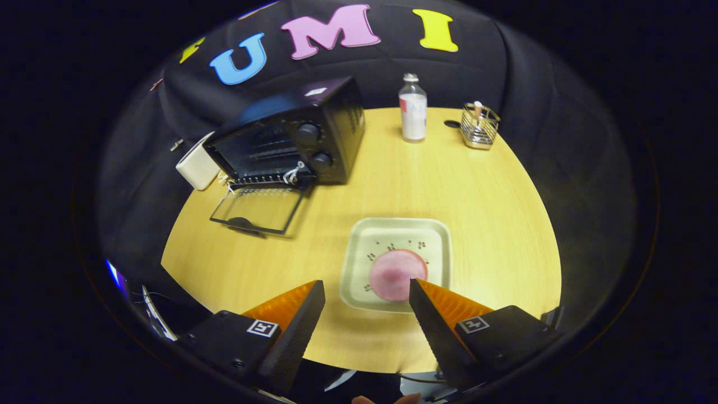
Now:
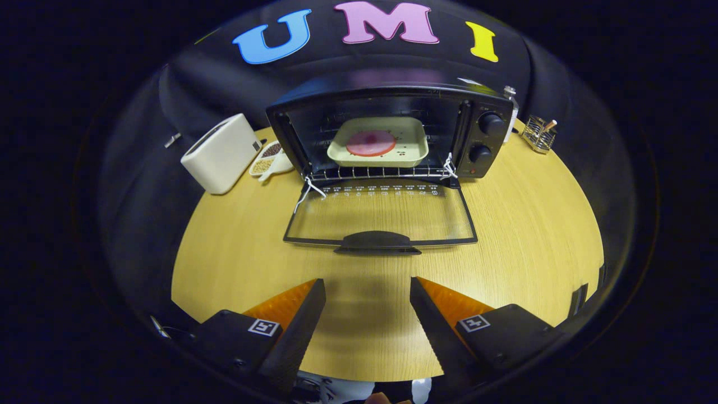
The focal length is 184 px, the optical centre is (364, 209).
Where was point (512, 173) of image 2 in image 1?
[407, 173]
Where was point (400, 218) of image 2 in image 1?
[271, 212]
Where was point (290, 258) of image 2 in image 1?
[219, 233]
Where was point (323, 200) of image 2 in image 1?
[244, 197]
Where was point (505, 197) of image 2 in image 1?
[373, 199]
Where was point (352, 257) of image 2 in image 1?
[241, 235]
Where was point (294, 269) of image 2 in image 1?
[218, 239]
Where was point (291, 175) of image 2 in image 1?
hidden
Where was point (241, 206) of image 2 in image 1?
[210, 199]
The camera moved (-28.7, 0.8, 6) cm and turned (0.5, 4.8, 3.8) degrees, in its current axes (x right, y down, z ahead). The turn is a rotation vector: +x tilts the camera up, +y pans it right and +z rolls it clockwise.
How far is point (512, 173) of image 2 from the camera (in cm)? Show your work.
Same point in image 1: (407, 173)
Lens distortion: too large to triangulate
Depth ≈ 31.0 cm
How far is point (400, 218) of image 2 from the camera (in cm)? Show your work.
Same point in image 1: (271, 212)
Lens distortion: too large to triangulate
Depth ≈ 28.7 cm
